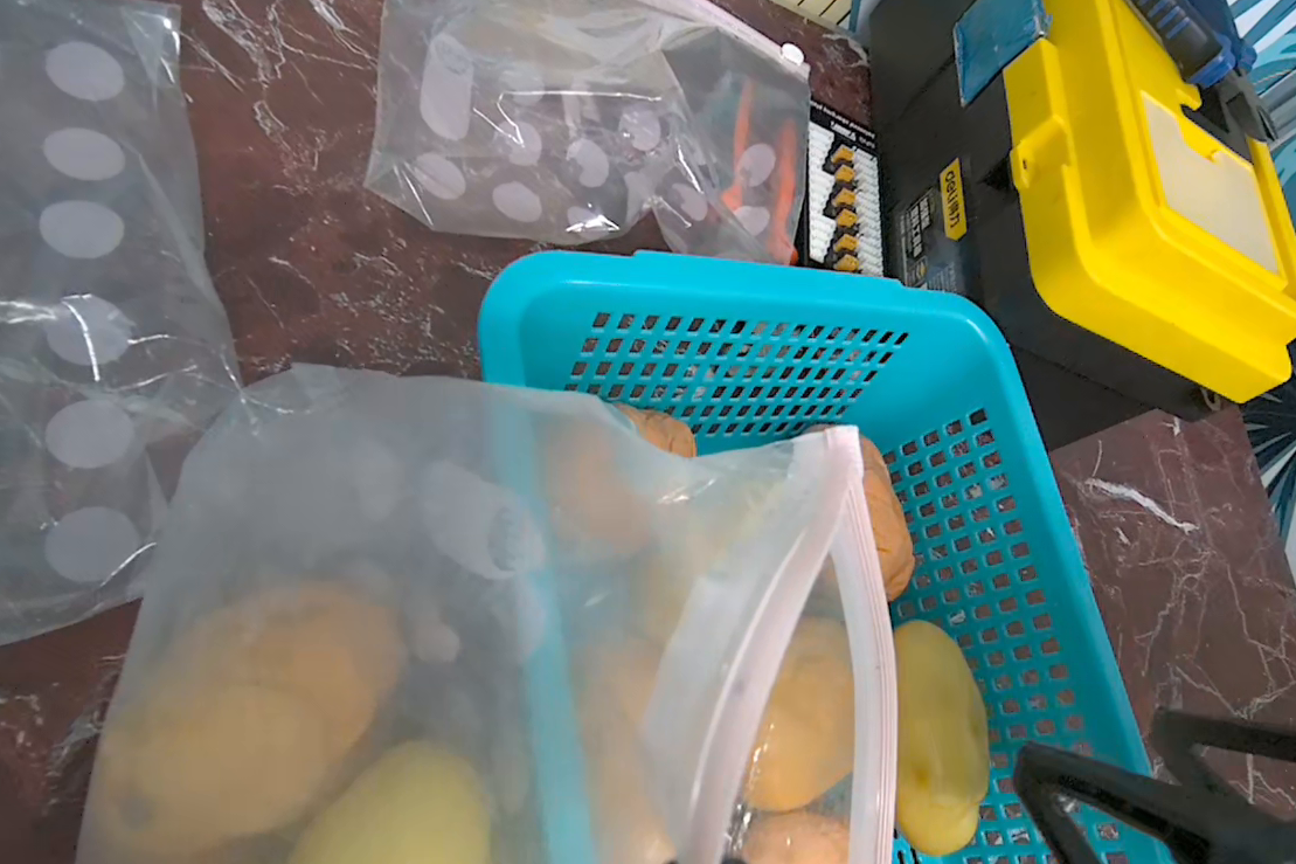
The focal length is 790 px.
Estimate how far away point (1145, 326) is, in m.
0.381
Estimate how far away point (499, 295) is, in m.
0.265
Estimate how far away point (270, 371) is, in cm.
32.0
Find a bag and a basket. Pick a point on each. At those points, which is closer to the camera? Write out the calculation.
Bag: at (583, 99), depth ≈ 45.0 cm
Basket: at (762, 352), depth ≈ 34.8 cm
Comparison: 34.8 < 45.0
Closer: basket
